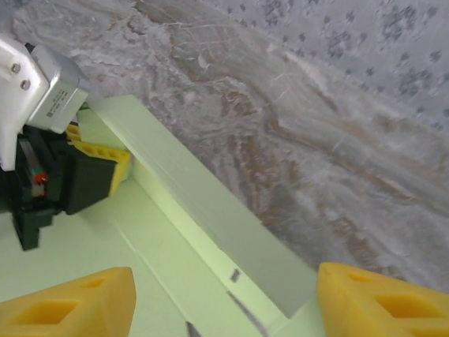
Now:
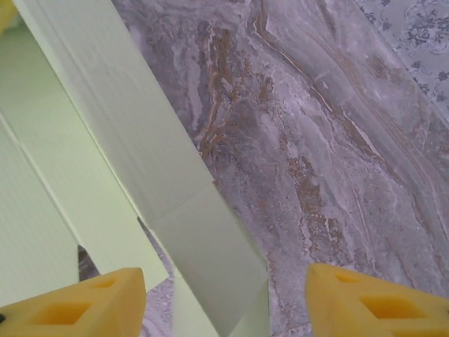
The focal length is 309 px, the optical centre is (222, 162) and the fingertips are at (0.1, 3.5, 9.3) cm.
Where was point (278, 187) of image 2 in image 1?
[329, 249]
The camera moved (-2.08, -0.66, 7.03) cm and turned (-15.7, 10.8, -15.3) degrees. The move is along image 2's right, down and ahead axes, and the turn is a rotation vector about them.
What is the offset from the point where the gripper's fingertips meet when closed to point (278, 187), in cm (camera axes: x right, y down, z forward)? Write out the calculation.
In image 1: (329, 249)
Lens distortion: small
With the camera's turn undone = (329, 249) rotated by (15.7, -10.8, 15.3) degrees = (251, 177)
Shift in x = 251 - 278 = -27 px
Pixels from centre = 251 - 222 = 29 px
Depth = (focal length * move right - pixels from centre * move ahead) / shift = (309 * (-2.08) - 29 * 7.03) / (-27) = (-642.72 - 203.87) / (-27) = -846.59 / (-27) = 31.4 cm
Right of the camera = (x - centre x) * depth / focal length = (278 - 222) * 31.4 / 309 = 5.7 cm
Down from the camera = (y - centre y) * depth / focal length = (187 - 162) * 31.4 / 309 = 2.5 cm
From the fingertips = (right, down, depth) - fingertips = (5.7, 2.5, 31.4) - (0.1, 3.5, 9.3) = (5.6, -1.0, 22.1) cm
Would the fingertips close on that exact spot? no
